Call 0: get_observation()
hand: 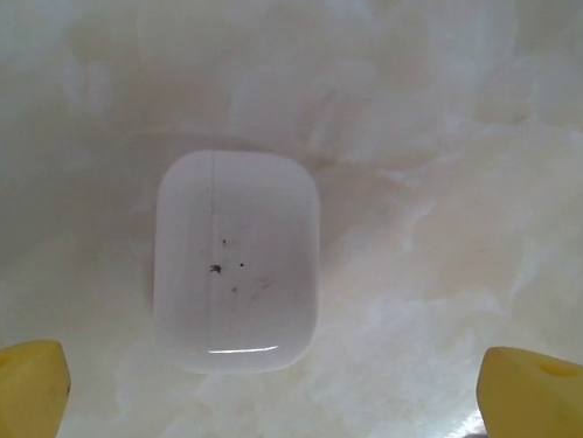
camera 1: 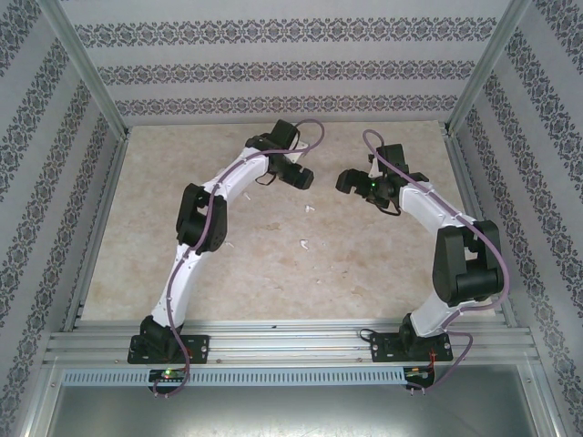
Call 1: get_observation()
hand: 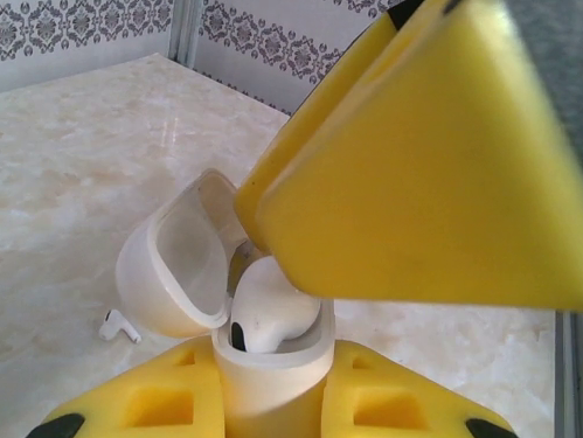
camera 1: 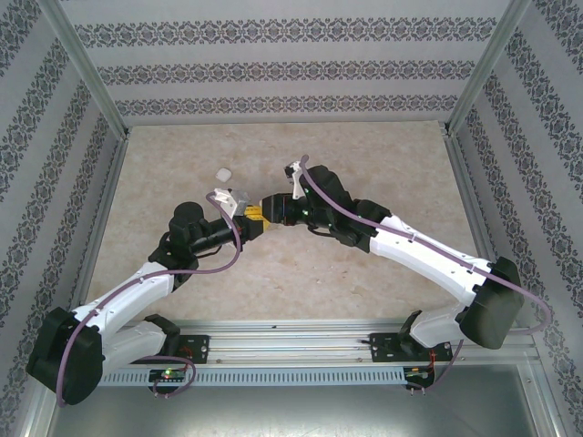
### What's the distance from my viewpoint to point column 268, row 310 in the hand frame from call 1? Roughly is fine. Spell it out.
eight centimetres

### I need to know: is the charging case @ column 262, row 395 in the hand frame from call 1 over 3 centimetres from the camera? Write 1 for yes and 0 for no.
1

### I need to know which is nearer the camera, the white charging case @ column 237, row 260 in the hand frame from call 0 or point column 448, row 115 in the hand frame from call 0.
the white charging case @ column 237, row 260 in the hand frame from call 0

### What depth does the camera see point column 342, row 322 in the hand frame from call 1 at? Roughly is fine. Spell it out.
forty-two centimetres

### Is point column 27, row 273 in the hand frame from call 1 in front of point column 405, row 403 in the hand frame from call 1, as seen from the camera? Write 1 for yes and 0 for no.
0

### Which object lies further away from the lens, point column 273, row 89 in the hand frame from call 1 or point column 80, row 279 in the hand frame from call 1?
point column 273, row 89 in the hand frame from call 1

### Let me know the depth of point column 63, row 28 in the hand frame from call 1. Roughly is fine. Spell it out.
sixty-two centimetres

